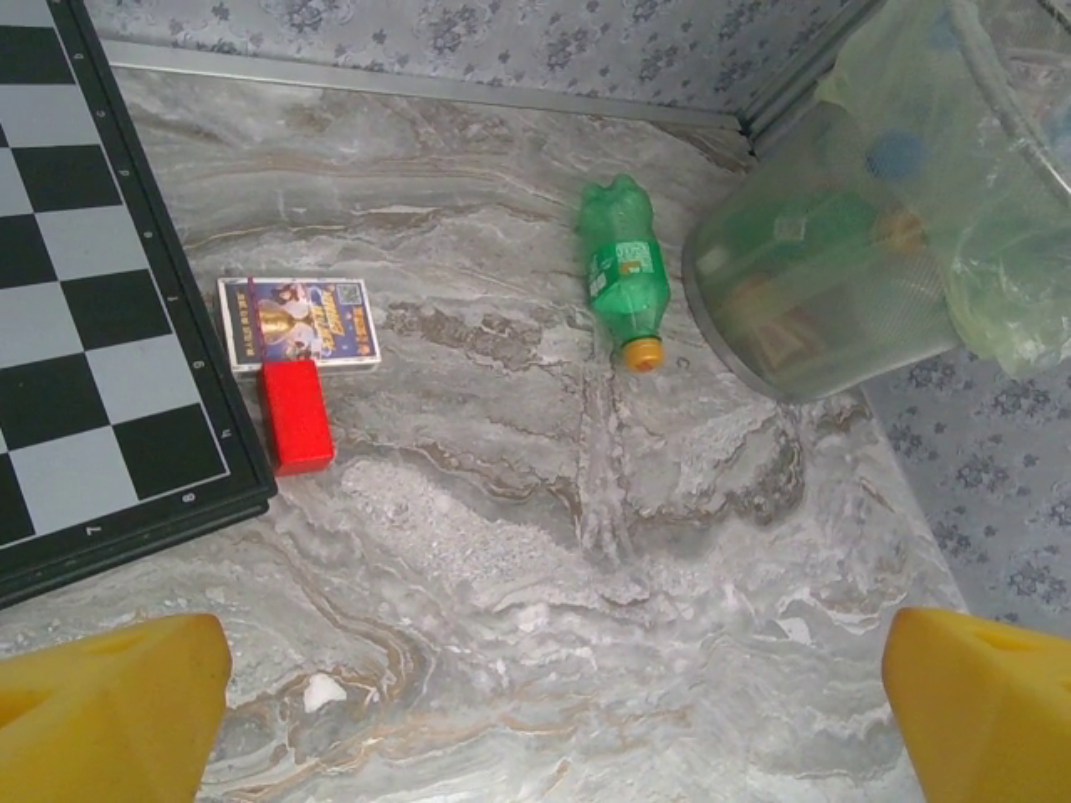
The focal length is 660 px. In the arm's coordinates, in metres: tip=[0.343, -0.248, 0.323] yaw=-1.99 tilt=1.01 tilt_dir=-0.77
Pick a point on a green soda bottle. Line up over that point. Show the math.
Green soda bottle: at (623, 255)
Going straight down, the gripper lands at: (267, 709)
Error right in the picture ≈ 0.191 m
Error up in the picture ≈ 0.318 m
Picture right, in the arm's axes = (cos(yaw), sin(yaw)) = (cos(-1.99), sin(-1.99)) = (-0.407, -0.913)
Picture up, in the arm's axes = (-sin(yaw), cos(yaw)) = (0.913, -0.407)
Move = error right * picture right + error up * picture up = 0.191 * (-0.407, -0.913) + 0.318 * (0.913, -0.407) = (0.213, -0.304) m
Target = tip + move = (0.343, -0.248) + (0.213, -0.304) = (0.556, -0.552) m
Distance to move = sqrt(0.213^2 + (-0.304)^2) = 0.371 m
Lined up already (within 0.02 m)? 0.371 >= 0.02, so no
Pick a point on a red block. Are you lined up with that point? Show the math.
Red block: at (292, 393)
Going straight down, the gripper lands at: (267, 709)
Error right in the picture ≈ -0.021 m, ignoring height (the point only appears right of the landing spot because of the viewpoint)
Error up in the picture ≈ 0.159 m
Picture right, in the arm's axes = (cos(yaw), sin(yaw)) = (cos(-1.99), sin(-1.99)) = (-0.407, -0.913)
Picture up, in the arm's axes = (-sin(yaw), cos(yaw)) = (0.913, -0.407)
Move = error right * picture right + error up * picture up = -0.021 * (-0.407, -0.913) + 0.159 * (0.913, -0.407) = (0.154, -0.046) m
Target = tip + move = (0.343, -0.248) + (0.154, -0.046) = (0.497, -0.294) m
Distance to move = sqrt(0.154^2 + (-0.046)^2) = 0.161 m
Lined up (within 0.02 m)? 0.161 >= 0.02, so no
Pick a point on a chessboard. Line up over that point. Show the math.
Chessboard: at (131, 455)
Going straight down, the gripper lands at: (267, 709)
Error right in the picture ≈ -0.087 m
Error up in the picture ≈ 0.106 m
Picture right, in the arm's axes = (cos(yaw), sin(yaw)) = (cos(-1.99), sin(-1.99)) = (-0.407, -0.913)
Picture up, in the arm's axes = (-sin(yaw), cos(yaw)) = (0.913, -0.407)
Move = error right * picture right + error up * picture up = -0.087 * (-0.407, -0.913) + 0.106 * (0.913, -0.407) = (0.132, 0.036) m
Target = tip + move = (0.343, -0.248) + (0.132, 0.036) = (0.475, -0.212) m
Distance to move = sqrt(0.132^2 + 0.036^2) = 0.137 m
Lined up already (within 0.02 m)? 0.137 >= 0.02, so no
